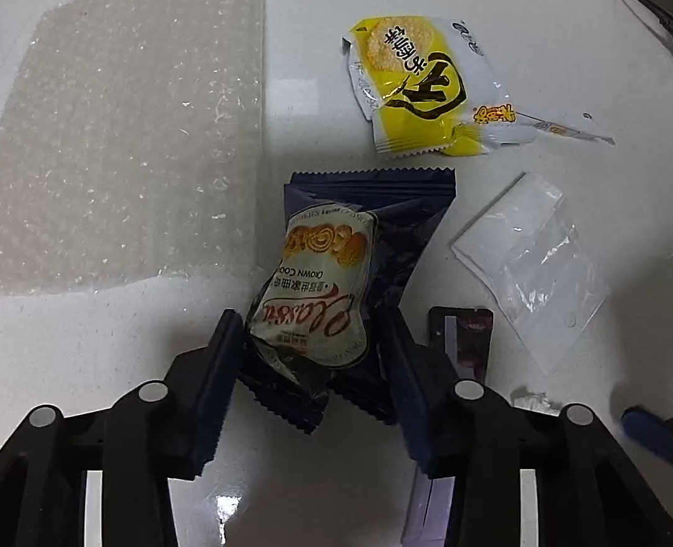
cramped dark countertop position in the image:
not in this picture
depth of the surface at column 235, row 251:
150 mm
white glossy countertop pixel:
column 0, row 381
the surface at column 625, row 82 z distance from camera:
208 mm
